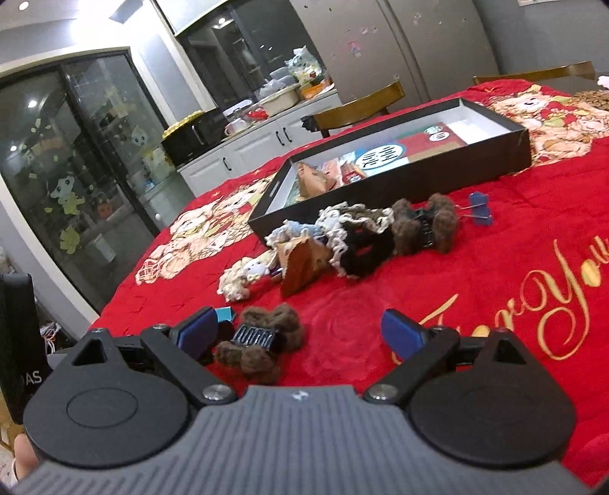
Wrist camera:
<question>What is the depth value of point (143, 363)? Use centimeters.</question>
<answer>7.8</answer>
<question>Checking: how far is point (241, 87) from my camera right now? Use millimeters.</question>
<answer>2120</answer>
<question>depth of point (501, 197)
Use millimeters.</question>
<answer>210</answer>
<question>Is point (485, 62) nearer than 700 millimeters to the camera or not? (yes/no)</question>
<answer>No.</answer>
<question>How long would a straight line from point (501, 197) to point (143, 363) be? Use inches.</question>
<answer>11.1</answer>
